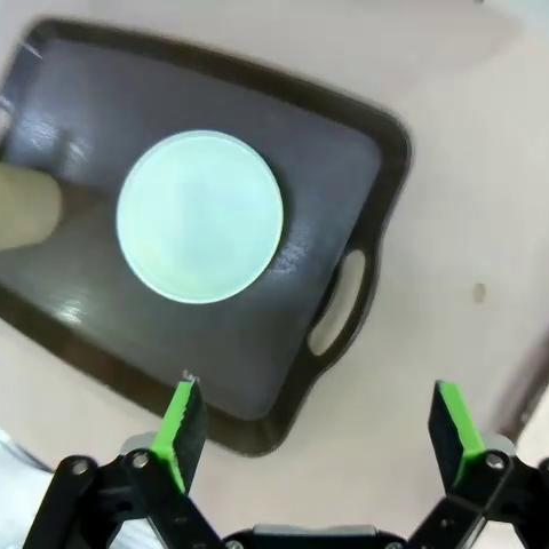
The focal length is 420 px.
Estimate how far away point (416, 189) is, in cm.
30.6
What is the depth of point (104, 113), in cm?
31.1
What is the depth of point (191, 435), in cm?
11.8
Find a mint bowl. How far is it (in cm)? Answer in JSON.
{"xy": [199, 215], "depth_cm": 26.9}
